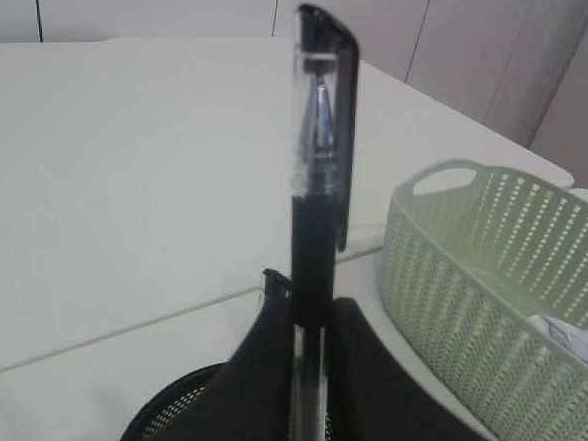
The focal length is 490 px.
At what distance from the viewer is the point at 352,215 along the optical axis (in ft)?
1.53

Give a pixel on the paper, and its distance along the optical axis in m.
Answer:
(582,337), 0.288 m

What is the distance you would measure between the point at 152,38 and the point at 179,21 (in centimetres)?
5.6

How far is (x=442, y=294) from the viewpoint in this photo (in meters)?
0.29

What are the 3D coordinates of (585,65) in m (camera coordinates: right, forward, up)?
(0.811, 1.362, 0.432)

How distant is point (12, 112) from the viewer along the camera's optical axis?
0.53 metres

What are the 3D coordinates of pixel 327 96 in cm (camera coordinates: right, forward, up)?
(0.6, 9.4, 2.4)

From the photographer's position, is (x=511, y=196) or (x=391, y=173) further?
(x=391, y=173)

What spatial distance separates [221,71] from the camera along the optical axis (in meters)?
0.74

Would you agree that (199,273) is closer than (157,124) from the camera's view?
Yes

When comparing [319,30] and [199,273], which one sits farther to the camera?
[199,273]

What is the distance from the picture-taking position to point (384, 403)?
76 mm

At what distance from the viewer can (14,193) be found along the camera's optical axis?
1.349 feet

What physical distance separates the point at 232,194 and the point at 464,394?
0.26 m

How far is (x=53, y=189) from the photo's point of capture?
1.394 ft

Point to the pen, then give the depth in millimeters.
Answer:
[317,180], 99 millimeters

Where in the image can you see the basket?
(482, 281)

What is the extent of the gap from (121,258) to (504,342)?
0.860 feet

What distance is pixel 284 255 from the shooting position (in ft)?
1.31

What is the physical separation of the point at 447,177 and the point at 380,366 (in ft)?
1.49
